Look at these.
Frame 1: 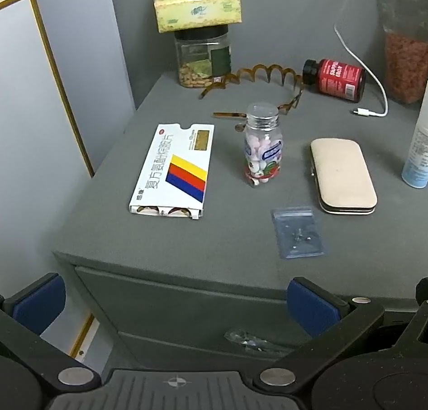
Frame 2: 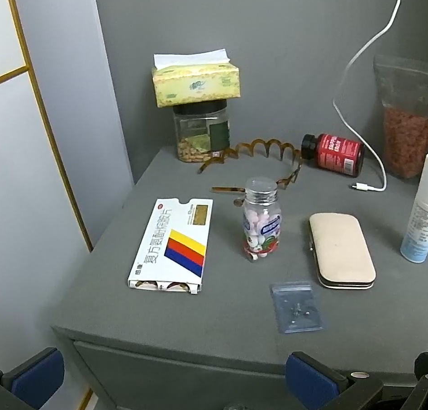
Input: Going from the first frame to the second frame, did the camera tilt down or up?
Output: Up
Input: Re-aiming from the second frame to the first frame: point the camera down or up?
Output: Down
